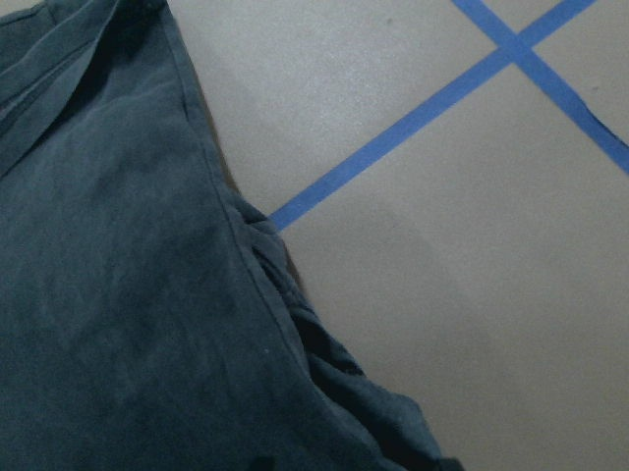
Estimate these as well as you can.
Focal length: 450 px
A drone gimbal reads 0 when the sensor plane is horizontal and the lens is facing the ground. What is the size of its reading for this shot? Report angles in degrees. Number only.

19

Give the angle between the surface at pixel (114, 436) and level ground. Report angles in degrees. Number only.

12

